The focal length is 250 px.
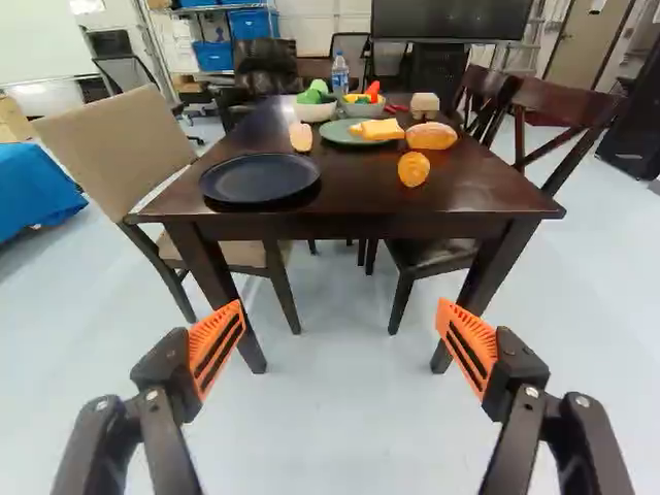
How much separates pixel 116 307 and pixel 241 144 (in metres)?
1.010

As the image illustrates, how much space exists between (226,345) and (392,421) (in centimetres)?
81.8

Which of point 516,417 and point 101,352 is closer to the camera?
point 516,417

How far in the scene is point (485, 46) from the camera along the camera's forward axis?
3325 mm

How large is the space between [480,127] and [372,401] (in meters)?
1.084

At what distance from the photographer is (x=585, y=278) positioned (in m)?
1.219

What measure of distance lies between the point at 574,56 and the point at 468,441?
5367 mm

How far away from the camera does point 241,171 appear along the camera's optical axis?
1.847 feet

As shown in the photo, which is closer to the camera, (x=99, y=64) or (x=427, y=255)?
(x=427, y=255)

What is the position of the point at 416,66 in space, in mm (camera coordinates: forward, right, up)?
(3035, 941, 2361)

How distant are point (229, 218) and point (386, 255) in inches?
39.51

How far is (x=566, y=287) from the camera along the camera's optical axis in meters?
1.179

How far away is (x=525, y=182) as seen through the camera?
52.6 cm

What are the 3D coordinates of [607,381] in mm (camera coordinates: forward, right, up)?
(860, 970, -452)

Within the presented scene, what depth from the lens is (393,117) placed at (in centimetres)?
94.7

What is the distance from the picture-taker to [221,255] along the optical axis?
579 millimetres

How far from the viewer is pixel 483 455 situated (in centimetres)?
71.9

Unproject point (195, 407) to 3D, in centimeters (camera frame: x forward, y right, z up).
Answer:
(12.1, -7.2, -7.5)

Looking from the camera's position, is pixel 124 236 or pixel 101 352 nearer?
pixel 101 352

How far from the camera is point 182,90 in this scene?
3.337 m

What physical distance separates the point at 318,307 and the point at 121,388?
29.84 inches

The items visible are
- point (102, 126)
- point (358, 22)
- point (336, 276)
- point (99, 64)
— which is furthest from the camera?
point (358, 22)

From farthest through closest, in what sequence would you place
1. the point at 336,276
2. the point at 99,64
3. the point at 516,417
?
the point at 99,64 → the point at 336,276 → the point at 516,417
